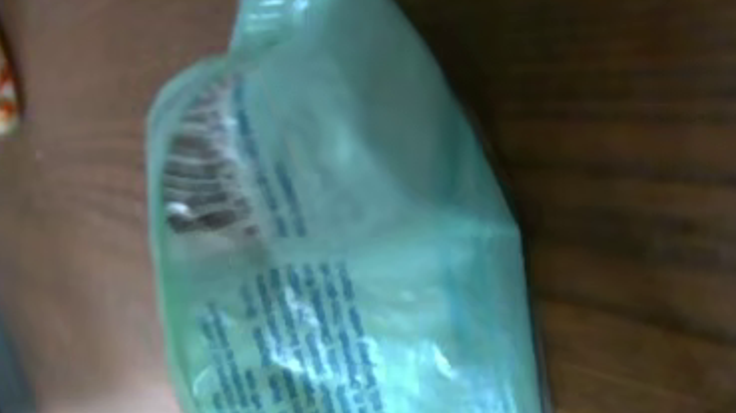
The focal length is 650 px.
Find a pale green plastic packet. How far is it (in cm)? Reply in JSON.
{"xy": [336, 236], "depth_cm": 9.3}
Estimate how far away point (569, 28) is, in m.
0.083
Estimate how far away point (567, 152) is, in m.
0.090
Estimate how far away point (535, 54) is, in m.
0.088
